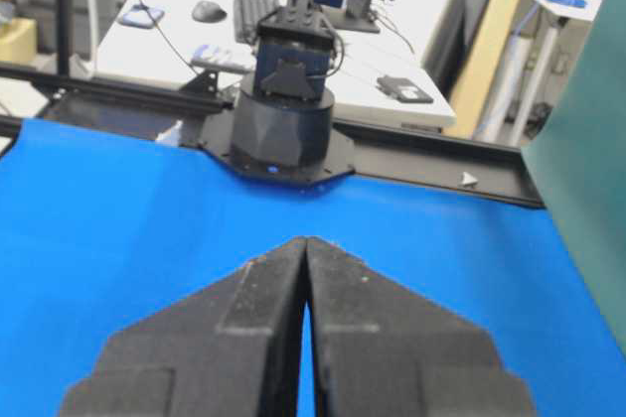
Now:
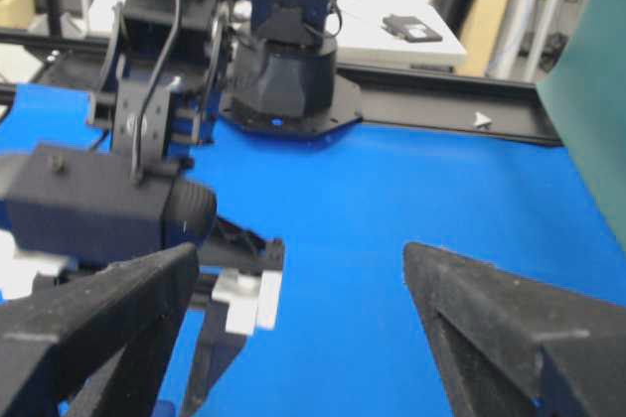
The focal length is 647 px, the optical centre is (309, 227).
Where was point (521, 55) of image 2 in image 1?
[507, 121]
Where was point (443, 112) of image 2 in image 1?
[432, 170]
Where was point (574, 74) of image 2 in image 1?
[557, 142]
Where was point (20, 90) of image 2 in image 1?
[26, 125]
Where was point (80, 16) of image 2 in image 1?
[88, 58]
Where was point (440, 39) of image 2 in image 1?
[431, 101]
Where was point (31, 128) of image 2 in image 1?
[34, 161]
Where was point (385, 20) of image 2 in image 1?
[379, 80]
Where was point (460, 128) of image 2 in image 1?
[447, 186]
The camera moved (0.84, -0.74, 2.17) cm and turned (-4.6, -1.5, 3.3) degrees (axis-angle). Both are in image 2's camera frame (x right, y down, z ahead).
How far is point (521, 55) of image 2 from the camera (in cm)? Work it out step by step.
Same point in image 1: (507, 121)
Lens distortion: small
Without the rotation = (507, 121) rotated by (4.6, 1.5, -3.3) degrees = (521, 54)
Shift in y = 54 − 55 = -1 px, too small to triangulate
Depth by eye ≈ 264.5 cm
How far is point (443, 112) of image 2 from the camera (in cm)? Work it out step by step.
Same point in image 1: (432, 170)
Lens distortion: small
Without the rotation = (432, 170) rotated by (4.6, 1.5, -3.3) degrees = (446, 109)
Shift in x = 446 − 443 = 3 px, too small to triangulate
Depth by eye ≈ 84.4 cm
